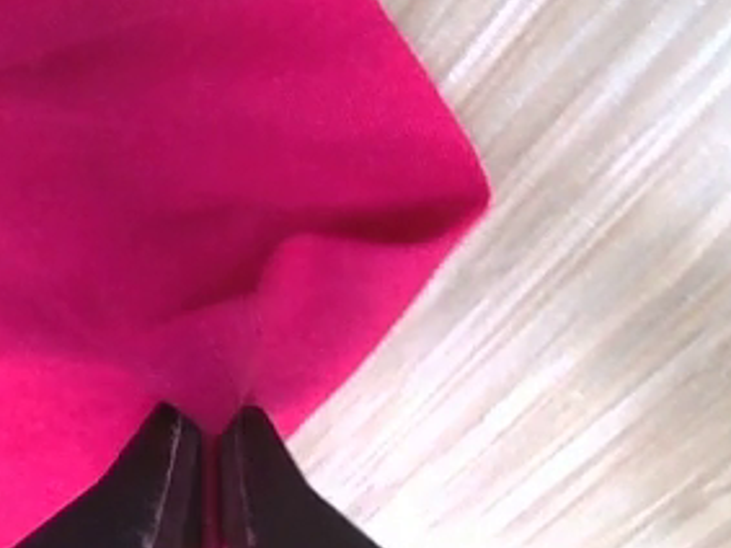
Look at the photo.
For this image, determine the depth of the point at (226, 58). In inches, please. 4.9 inches
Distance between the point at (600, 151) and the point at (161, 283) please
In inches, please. 2.5 inches
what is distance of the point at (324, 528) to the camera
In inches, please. 3.8 inches
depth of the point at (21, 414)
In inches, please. 6.2 inches
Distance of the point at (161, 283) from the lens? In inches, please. 5.7 inches
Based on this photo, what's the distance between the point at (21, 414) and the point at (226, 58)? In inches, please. 2.8 inches
